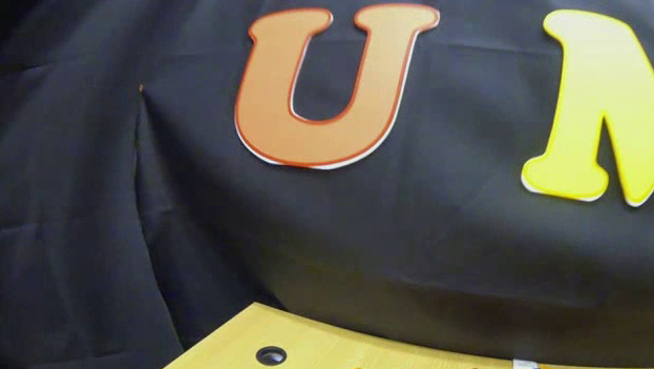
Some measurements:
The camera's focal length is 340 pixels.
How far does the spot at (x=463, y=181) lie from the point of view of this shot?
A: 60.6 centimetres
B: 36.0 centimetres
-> B
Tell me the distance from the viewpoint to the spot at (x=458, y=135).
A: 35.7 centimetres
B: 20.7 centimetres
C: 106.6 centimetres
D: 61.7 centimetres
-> A
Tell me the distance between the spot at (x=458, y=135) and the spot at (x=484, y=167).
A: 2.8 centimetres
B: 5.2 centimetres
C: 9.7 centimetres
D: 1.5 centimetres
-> B
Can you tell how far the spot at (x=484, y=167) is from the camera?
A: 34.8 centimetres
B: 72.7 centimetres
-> A
